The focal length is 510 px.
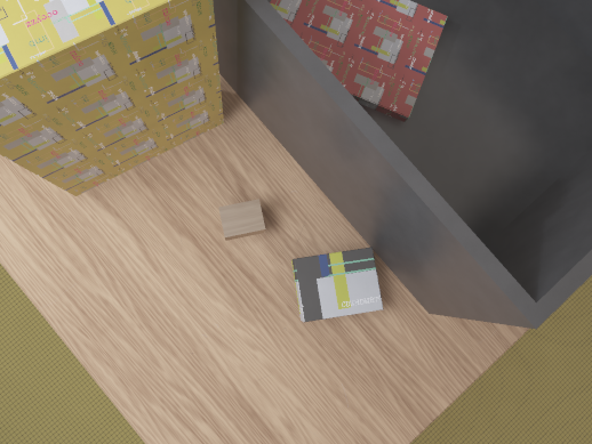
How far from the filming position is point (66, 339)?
0.561 m

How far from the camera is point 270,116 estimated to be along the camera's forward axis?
1.880 ft

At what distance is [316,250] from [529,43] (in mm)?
390

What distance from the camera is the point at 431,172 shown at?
63.1cm

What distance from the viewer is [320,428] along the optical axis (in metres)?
0.580

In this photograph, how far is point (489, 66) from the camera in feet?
2.158

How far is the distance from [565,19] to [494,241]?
0.307 meters

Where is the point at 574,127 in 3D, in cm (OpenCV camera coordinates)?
(35.4, -12.1, 66.0)

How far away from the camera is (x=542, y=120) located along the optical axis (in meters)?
0.656

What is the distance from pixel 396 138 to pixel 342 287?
200mm

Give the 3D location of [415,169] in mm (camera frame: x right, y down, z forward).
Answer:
(93, -41, 400)

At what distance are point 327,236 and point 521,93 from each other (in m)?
0.314

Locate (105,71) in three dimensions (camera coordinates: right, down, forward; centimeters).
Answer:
(-13.8, -11.0, 36.1)

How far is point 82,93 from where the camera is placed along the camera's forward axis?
372mm

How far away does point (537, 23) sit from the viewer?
67.3 cm

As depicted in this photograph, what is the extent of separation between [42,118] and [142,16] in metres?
0.120

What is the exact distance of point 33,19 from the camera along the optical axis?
310 mm

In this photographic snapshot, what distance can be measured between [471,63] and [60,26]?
0.514 metres
